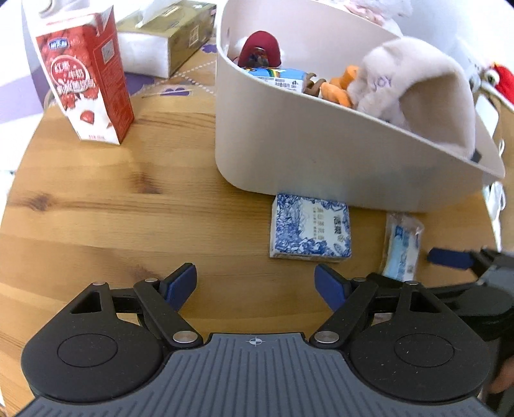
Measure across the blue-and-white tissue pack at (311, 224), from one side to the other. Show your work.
Actual size ≈ 4.8 cm
Edges: (309, 260), (314, 198)
Size in pixels = √((314 − 309)² + (260 − 198)²) = 62 px
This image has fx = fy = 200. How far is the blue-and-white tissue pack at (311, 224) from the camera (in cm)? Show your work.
Depth = focal length × actual size ÷ size in pixels = 200 × 4.8 ÷ 62 = 15.5 cm
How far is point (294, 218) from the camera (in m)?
0.143
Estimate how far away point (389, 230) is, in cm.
16.7
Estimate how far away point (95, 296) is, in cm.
6.7
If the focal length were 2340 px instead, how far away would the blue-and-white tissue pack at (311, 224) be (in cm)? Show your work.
Depth = focal length × actual size ÷ size in pixels = 2340 × 4.8 ÷ 62 = 181.2 cm
